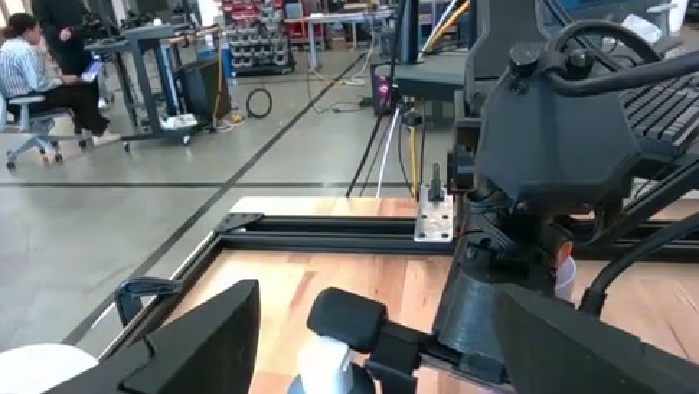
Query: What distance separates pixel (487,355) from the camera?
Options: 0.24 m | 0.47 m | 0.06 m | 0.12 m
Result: 0.24 m
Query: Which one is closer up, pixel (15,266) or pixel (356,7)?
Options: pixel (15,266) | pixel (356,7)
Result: pixel (15,266)
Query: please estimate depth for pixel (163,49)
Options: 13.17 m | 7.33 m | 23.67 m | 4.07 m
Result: 4.07 m
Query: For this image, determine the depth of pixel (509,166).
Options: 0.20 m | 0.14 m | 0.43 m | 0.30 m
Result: 0.20 m
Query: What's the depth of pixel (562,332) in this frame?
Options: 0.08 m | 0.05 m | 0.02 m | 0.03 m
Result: 0.08 m
